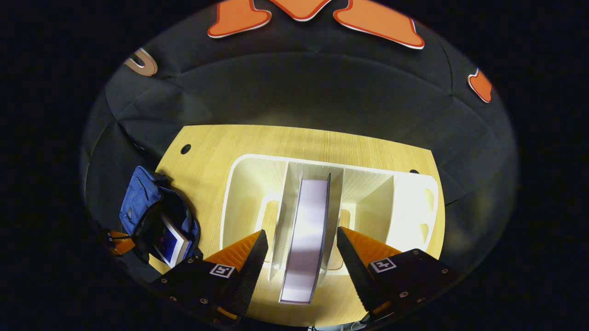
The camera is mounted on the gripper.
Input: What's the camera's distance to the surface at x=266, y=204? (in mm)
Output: Maybe 365 mm.
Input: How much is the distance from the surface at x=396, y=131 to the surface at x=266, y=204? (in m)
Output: Roughly 0.430 m.
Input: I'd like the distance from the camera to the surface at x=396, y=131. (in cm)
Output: That's 33.9 cm.
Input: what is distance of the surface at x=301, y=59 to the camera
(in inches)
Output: Approximately 8.0 in.
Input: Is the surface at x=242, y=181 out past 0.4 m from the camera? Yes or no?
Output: No
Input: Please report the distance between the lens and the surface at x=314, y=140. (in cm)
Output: Somewhere near 43.5 cm.
